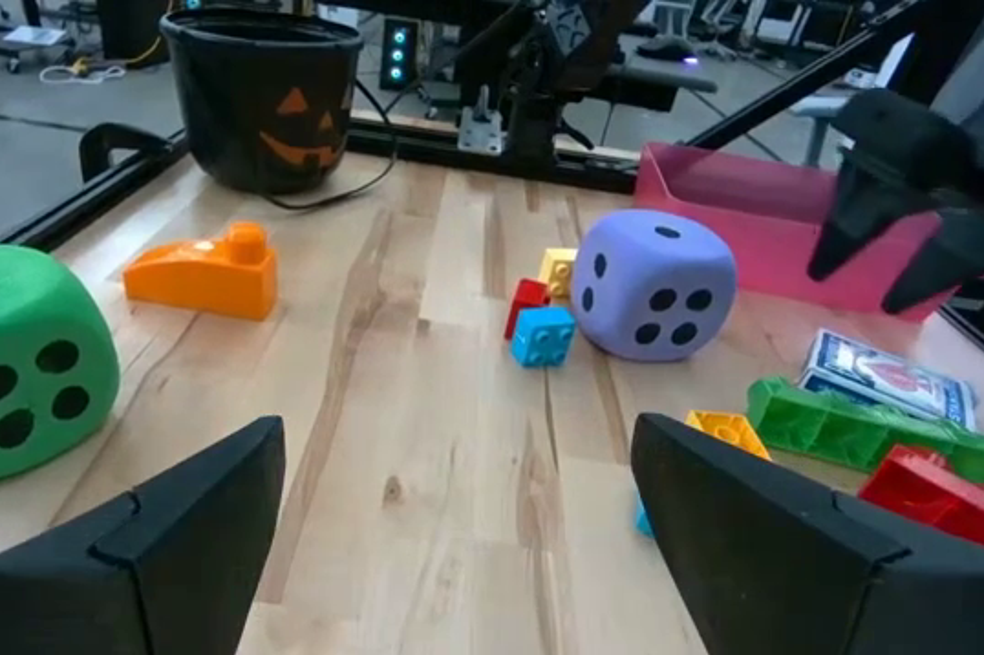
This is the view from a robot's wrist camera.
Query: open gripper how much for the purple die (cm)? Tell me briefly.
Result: Best guess: 10.1 cm.
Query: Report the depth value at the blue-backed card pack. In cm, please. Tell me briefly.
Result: I'd say 38.0 cm.
